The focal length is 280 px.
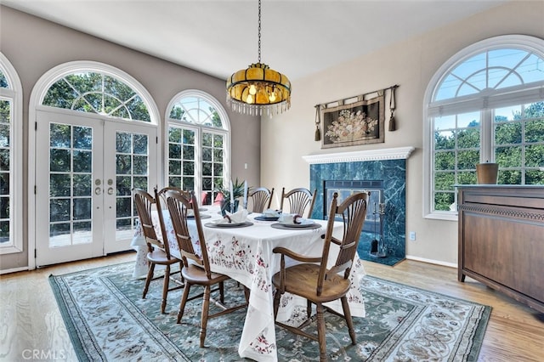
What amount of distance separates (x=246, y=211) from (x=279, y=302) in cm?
74

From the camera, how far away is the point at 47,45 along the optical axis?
3408mm

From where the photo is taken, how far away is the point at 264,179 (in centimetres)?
586

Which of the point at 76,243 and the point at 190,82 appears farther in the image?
the point at 190,82

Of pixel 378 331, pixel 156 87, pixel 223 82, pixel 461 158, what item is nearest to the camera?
pixel 378 331

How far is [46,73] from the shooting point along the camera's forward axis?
11.1 feet

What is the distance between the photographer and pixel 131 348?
1724 millimetres

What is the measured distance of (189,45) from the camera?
3969 millimetres

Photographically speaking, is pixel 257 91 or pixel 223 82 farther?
pixel 223 82

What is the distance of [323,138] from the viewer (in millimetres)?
4816

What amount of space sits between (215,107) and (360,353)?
183 inches

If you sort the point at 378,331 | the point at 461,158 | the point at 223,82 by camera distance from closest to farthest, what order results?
the point at 378,331 → the point at 461,158 → the point at 223,82

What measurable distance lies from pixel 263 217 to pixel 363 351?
1189 millimetres

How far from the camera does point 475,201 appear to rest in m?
2.72

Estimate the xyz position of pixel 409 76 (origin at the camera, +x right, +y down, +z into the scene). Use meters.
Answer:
(1.89, -1.45, 3.81)

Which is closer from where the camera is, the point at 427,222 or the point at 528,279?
the point at 528,279

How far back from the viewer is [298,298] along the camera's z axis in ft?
7.04

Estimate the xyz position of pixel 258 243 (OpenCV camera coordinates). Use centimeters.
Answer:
(-8, 36, 162)

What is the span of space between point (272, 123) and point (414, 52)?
9.23 ft

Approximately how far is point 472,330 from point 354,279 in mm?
851

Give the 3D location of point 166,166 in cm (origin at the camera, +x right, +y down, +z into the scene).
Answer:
(-171, -23, 447)

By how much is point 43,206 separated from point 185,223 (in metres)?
2.70

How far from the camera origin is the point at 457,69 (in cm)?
346
